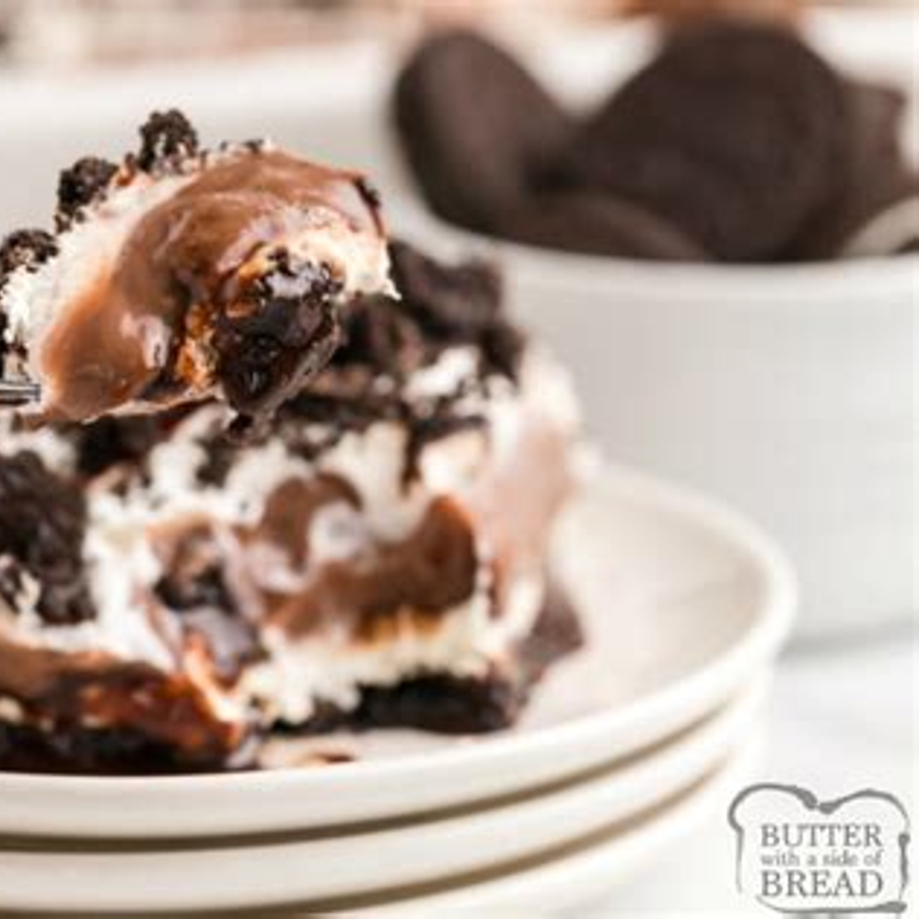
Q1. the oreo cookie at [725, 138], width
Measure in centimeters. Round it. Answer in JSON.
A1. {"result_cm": 4}

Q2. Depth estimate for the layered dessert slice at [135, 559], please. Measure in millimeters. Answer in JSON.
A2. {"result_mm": 379}

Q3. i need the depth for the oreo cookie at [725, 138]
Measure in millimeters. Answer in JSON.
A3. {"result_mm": 489}

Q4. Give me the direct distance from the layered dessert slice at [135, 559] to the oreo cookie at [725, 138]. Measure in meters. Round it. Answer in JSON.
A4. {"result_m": 0.15}

